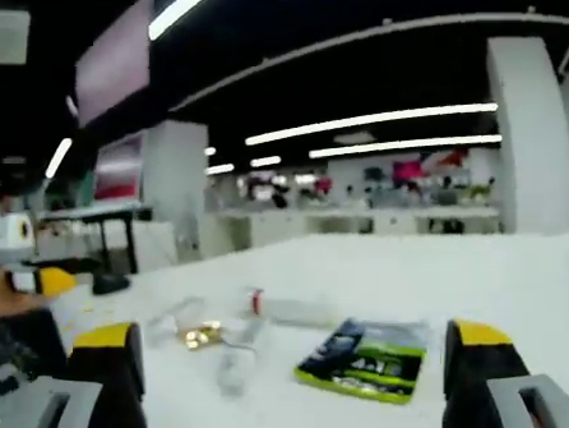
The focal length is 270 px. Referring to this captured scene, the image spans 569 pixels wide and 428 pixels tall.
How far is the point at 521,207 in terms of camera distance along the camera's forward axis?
5.812ft

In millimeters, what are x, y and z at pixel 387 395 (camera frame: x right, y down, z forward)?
(87, 158, 185)

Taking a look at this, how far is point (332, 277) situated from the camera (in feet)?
2.154

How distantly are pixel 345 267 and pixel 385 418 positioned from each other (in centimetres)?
60.3

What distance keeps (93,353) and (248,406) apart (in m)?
0.179

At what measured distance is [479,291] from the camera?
1.281 feet

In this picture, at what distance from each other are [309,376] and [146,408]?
16.3 cm

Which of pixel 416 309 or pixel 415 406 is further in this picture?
pixel 416 309

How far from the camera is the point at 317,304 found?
0.474m

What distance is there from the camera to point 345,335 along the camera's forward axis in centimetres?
32.3

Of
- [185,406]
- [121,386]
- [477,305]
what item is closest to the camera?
[121,386]

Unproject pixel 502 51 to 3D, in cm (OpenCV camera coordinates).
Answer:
(223.5, -167.7, 173.6)

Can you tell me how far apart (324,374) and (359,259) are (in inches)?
25.67

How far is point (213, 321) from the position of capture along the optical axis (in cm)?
40.8

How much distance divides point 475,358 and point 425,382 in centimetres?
18.9

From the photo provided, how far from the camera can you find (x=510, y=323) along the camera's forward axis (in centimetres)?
24.4

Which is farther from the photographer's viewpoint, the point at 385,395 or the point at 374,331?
the point at 374,331

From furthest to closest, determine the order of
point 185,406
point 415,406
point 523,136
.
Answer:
point 523,136, point 185,406, point 415,406

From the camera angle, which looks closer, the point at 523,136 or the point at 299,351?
the point at 299,351

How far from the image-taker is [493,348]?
0.203 ft

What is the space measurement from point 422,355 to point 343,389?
0.325 ft

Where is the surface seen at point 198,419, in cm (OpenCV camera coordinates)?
(-7.5, 17.5, 17.3)

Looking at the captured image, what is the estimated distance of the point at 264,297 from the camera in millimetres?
541
